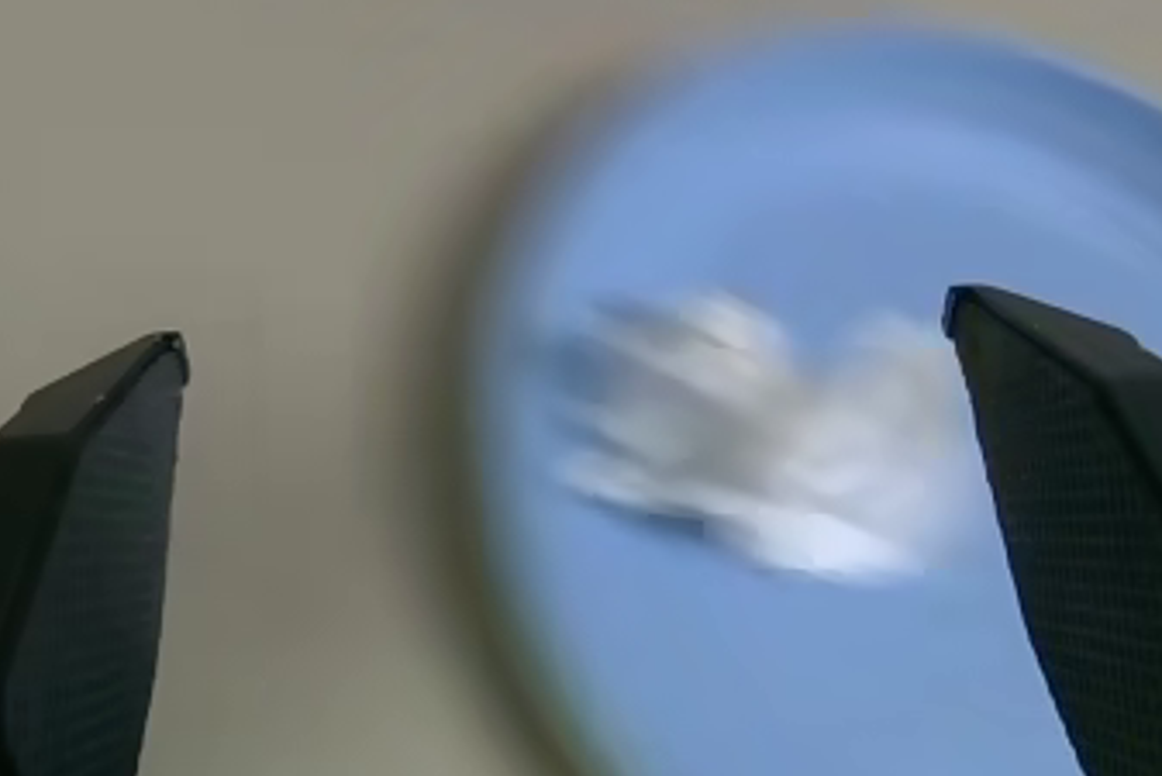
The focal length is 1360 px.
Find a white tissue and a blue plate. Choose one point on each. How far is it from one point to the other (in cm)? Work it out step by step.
White tissue: pixel (822, 474), depth ≈ 25.5 cm
Blue plate: pixel (853, 743), depth ≈ 23.9 cm
Difference in the image plane ≈ 4.6 cm
Depth difference = 25.5 − 23.9 = 1.6 cm
Distance = √(difference in the image plane² + depth difference²) = √(4.6² + 1.6²) = 4.9 cm
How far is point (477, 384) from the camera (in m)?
0.257
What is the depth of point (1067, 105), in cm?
30.9
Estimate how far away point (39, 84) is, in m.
0.263
